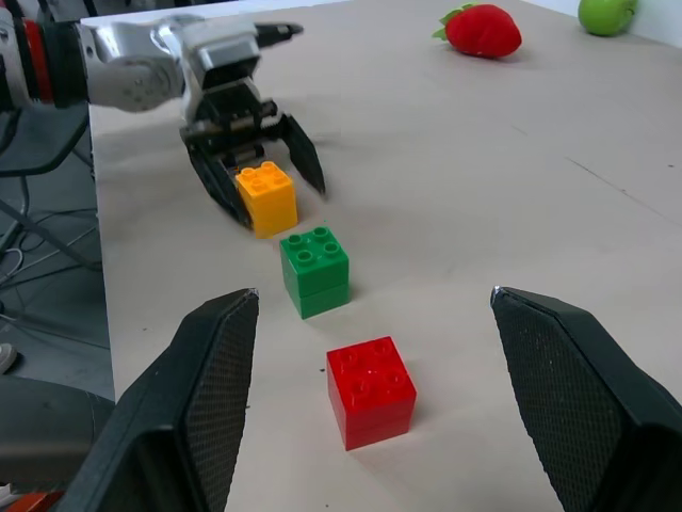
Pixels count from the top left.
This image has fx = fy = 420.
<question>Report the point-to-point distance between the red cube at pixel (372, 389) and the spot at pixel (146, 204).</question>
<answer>Around 24.6 cm.</answer>
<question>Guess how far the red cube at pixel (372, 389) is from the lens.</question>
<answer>Around 18.0 cm.</answer>
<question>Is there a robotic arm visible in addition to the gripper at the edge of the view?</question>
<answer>Yes, there is.</answer>
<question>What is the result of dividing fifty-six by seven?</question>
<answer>Fifty-six divided by seven equals eight.</answer>
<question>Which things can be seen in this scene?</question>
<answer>The scene contains toy building blocks, a robotic arm, a red strawberry-like object, a round green object, a pale tabletop, some cables and the dark jaws of a gripper.</answer>
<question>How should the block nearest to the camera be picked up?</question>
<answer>It should be grasped gently but firmly on two opposite sides and lifted straight up.</answer>
